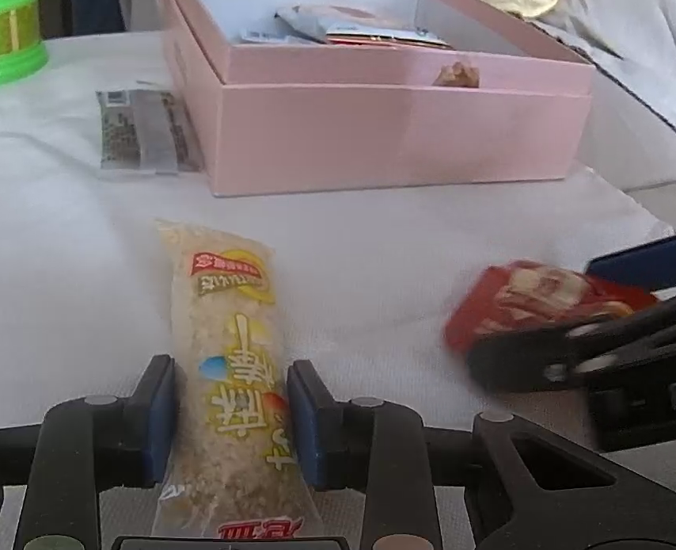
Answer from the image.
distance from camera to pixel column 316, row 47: 22 cm
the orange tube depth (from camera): Not in frame
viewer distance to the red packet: 20 cm
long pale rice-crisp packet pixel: column 226, row 315
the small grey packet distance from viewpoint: 27 cm
